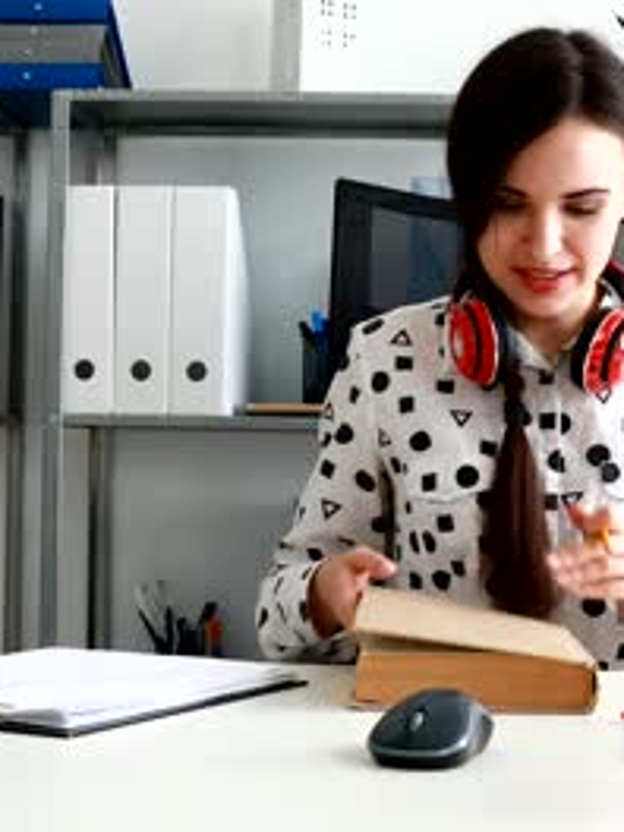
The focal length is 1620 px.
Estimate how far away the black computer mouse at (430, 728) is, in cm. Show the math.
Opposite edges: (370, 730), (493, 730)
Real size ≈ 6.7 cm
Size in the image = 493 - 370 = 123 px
Distance from the camera = focal length · real size / size in the image = 1620 · 6.7 / 123 = 88.2 cm
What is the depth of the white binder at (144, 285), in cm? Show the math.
Opposite edges: (144, 185), (141, 414)
Real size ≈ 35.0 cm
Size in the image = √((144 - 141)² + (414 - 185)²) = 229 px
Distance from the camera = focal length · real size / size in the image = 1620 · 35.0 / 229 = 247.6 cm
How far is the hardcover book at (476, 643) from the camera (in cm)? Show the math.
Opposite edges: (357, 649), (595, 661)
Real size ≈ 16.0 cm
Size in the image = √((595 - 357)² + (661 - 649)²) = 238 px
Distance from the camera = focal length · real size / size in the image = 1620 · 16.0 / 238 = 108.9 cm
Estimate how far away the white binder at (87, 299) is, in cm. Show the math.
Opposite edges: (90, 185), (87, 414)
Real size ≈ 34.9 cm
Size in the image = √((90 - 87)² + (414 - 185)²) = 229 px
Distance from the camera = focal length · real size / size in the image = 1620 · 34.9 / 229 = 246.9 cm
